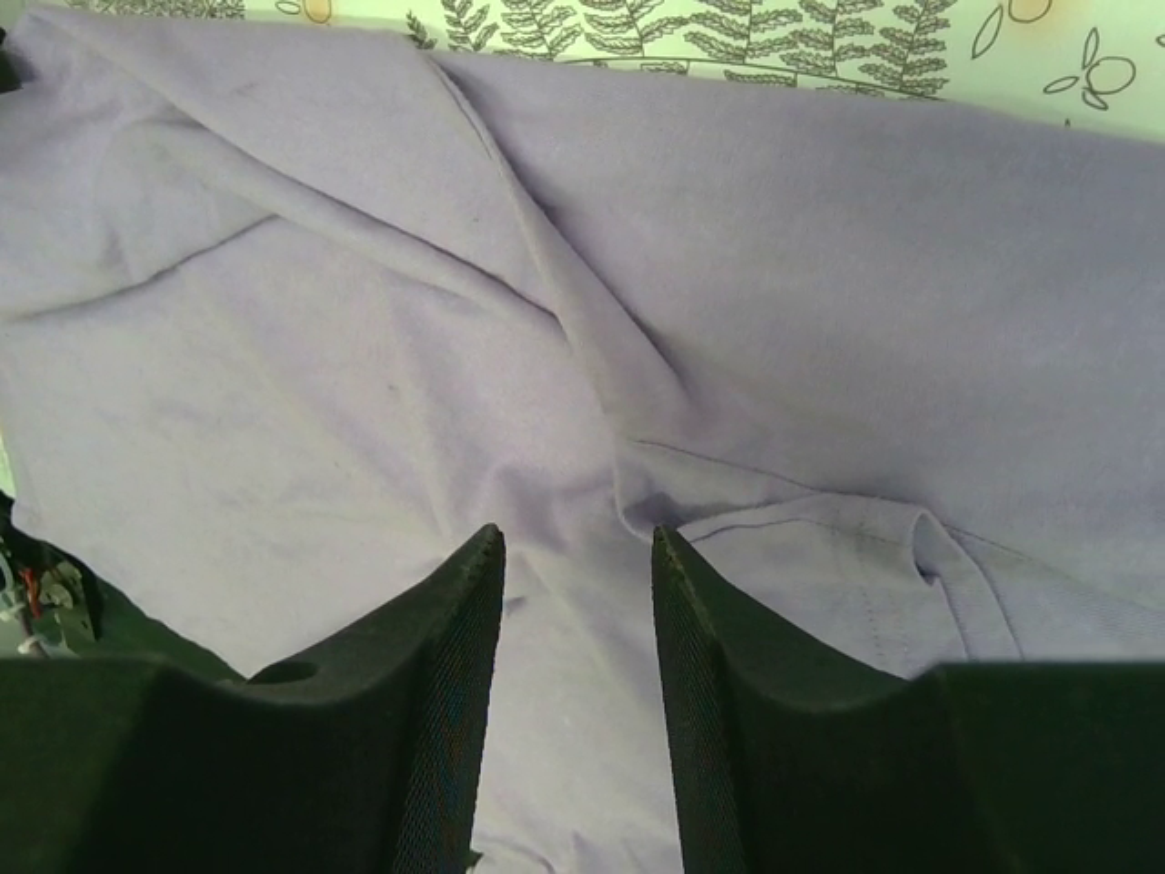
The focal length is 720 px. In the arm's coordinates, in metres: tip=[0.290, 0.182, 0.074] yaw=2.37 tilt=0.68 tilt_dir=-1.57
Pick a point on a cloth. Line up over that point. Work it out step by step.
Cloth: pixel (354, 299)
Spot straight below the gripper: (677, 448)
Error right in the image ≈ -0.123 m
Error up in the image ≈ 0.026 m
Image right, in the arm's axes = (cos(yaw), sin(yaw)) = (cos(2.37), sin(2.37)) = (-0.717, 0.697)
Image up, in the arm's axes = (-sin(yaw), cos(yaw)) = (-0.697, -0.717)
Move = error right × image right + error up × image up = -0.123 × (-0.717, 0.697) + 0.026 × (-0.697, -0.717) = (0.070, -0.104) m
Target = tip + move = (0.290, 0.182) + (0.070, -0.104) = (0.360, 0.078) m
Distance to move = √(0.070² + (-0.104)²) = 0.125 m
Already lined up (within 0.02 m)? 0.125 ≥ 0.02, so no
